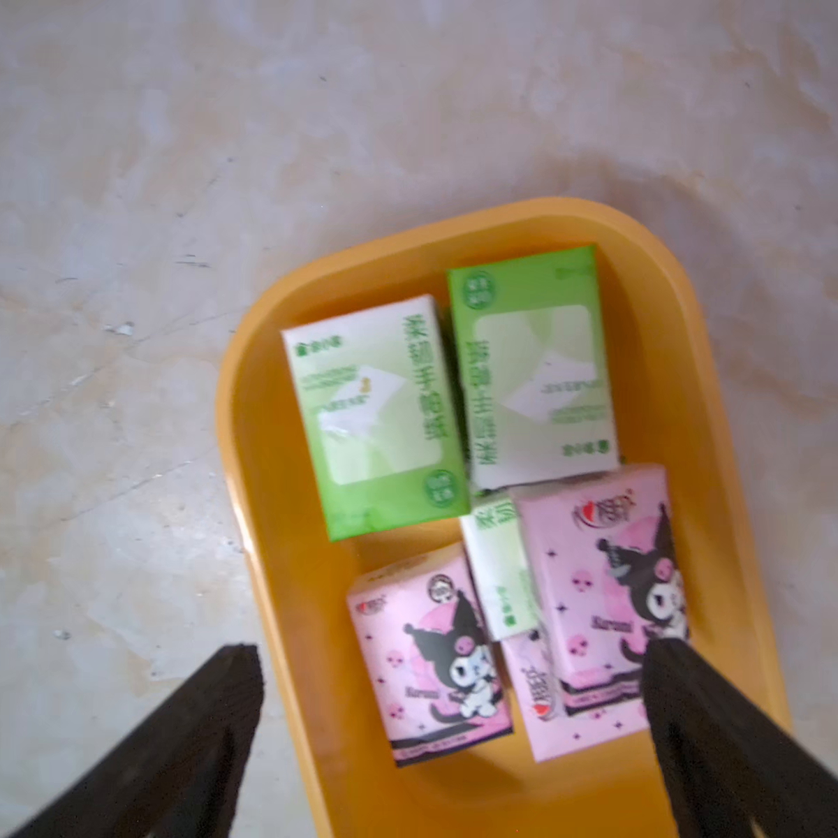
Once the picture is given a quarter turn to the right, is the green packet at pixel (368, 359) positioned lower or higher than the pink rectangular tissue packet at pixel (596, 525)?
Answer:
higher
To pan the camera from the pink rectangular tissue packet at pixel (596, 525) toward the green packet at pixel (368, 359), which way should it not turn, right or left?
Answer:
right
